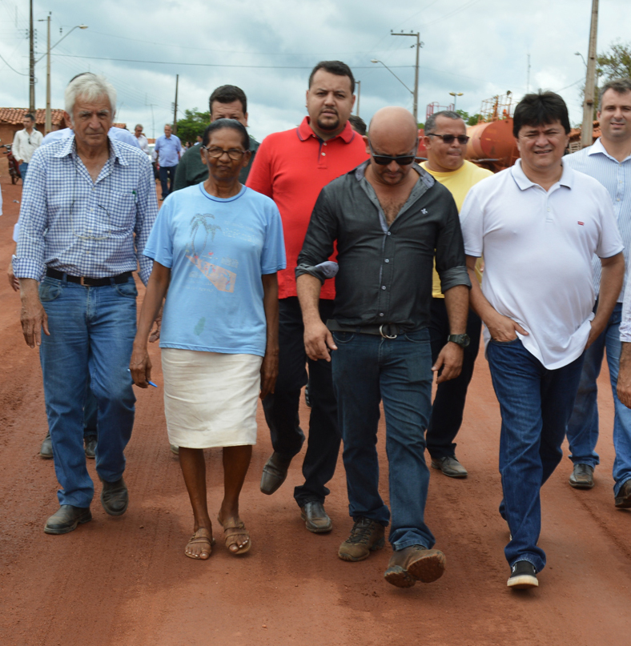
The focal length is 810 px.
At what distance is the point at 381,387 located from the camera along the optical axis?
4.14 metres

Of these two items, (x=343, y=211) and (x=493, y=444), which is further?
(x=493, y=444)

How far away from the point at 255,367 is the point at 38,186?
1.59 m

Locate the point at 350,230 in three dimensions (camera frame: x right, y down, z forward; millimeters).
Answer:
(176, -466, 4078)

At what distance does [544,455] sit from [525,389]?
19.6 inches

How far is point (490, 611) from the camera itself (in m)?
3.74

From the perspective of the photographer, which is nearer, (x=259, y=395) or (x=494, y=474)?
(x=259, y=395)

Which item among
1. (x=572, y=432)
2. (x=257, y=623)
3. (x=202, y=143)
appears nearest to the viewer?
(x=257, y=623)

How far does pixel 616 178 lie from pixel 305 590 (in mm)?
3252

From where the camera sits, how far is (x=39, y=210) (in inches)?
175

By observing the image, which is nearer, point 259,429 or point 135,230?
point 135,230

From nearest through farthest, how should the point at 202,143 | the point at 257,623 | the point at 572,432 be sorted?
the point at 257,623
the point at 202,143
the point at 572,432

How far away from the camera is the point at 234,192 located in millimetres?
4270

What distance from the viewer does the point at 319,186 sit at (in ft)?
15.2

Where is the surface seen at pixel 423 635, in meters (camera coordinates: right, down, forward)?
(0.47, 1.36, 3.50)

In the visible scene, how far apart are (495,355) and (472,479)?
1.77 m

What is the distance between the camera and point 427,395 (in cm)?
407

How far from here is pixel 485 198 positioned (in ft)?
13.7

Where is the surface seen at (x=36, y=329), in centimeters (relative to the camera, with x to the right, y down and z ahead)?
(-149, 3, 429)

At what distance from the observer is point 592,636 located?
353cm

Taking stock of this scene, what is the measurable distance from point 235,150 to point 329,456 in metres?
1.83

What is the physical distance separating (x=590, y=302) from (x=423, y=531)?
1.45 m

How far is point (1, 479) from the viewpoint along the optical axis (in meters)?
5.28
